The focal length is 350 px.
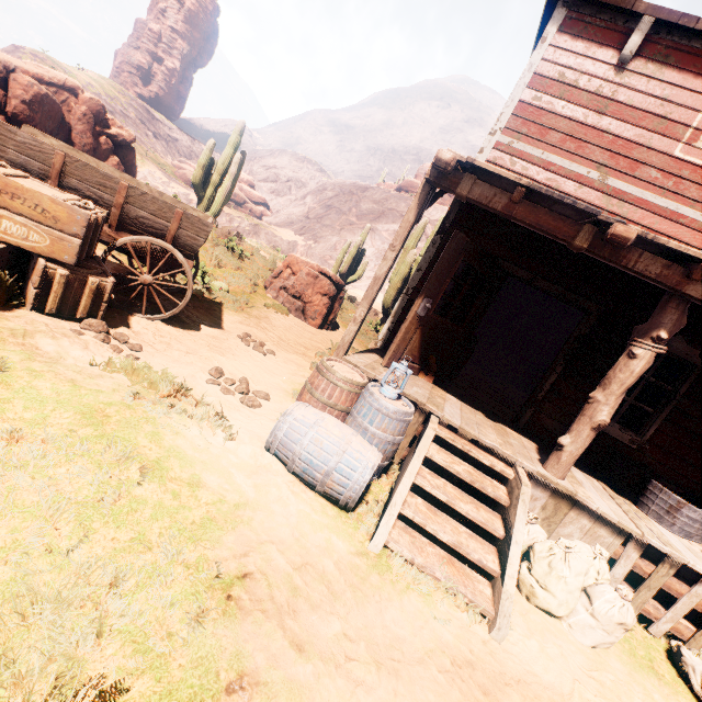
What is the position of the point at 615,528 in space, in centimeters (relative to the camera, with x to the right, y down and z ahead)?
(308, 206, 408)

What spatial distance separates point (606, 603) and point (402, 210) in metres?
40.8

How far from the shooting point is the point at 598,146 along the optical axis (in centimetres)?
541

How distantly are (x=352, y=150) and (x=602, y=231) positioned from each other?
87857 mm

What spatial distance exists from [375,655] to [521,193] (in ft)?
14.2

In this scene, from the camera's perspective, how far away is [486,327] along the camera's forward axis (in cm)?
1348

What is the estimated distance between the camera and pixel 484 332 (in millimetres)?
13523

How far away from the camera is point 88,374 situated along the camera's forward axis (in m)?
3.15

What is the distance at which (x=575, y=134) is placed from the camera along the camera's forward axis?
216 inches

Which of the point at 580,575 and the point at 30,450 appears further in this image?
the point at 580,575

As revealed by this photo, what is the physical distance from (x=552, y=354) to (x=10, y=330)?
47.0 ft

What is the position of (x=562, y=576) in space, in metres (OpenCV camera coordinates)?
(2.07, 2.21, 3.44)

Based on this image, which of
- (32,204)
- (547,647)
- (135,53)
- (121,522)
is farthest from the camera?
(135,53)

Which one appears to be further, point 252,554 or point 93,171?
point 93,171

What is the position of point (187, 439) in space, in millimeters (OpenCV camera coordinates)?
(-1387, 747, 2969)

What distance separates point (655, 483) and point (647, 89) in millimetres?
5660

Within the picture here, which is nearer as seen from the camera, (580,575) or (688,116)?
(580,575)

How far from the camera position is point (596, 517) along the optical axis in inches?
163

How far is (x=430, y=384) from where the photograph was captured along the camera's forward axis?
18.7ft

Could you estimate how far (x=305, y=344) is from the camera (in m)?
7.88

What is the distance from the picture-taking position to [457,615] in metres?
2.87

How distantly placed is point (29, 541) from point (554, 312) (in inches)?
568

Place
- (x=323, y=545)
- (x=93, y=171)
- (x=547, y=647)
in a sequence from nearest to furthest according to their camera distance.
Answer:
(x=323, y=545) < (x=547, y=647) < (x=93, y=171)
